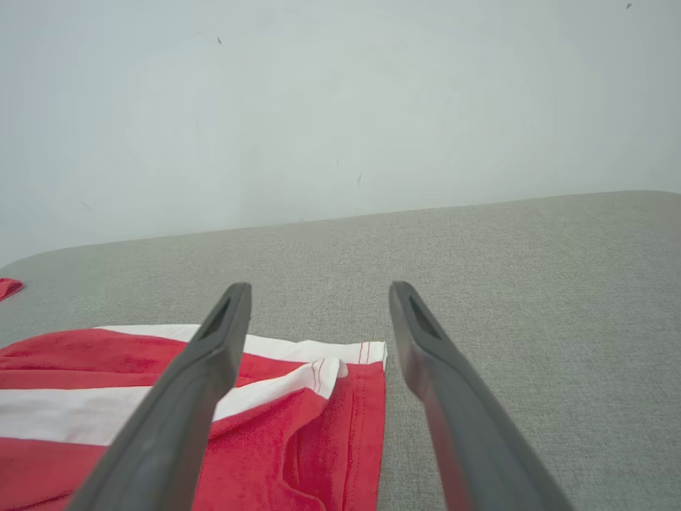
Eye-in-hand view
Roughly how far is the spot at x=552, y=238 from the spot at x=355, y=394 in the actual scene?
A: 378 millimetres
B: 256 millimetres

B

What's the camera's distance to the spot at x=21, y=426?
A: 328 millimetres
B: 201 millimetres
C: 123 millimetres
D: 537 millimetres

B

What's the distance to the spot at x=379, y=114 from the camera position?
A: 529 millimetres
B: 323 millimetres
C: 1415 millimetres
D: 865 millimetres

A

